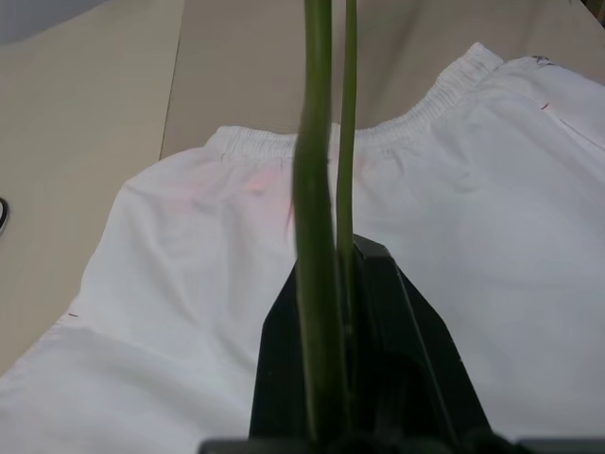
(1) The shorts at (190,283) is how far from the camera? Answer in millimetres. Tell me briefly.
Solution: It's roughly 269 mm from the lens.
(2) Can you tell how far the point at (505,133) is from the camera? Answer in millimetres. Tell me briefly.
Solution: Its depth is about 237 mm.
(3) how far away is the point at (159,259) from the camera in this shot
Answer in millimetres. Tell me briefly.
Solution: It's 293 mm away.
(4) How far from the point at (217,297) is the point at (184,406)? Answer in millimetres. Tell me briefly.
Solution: Close to 69 mm.
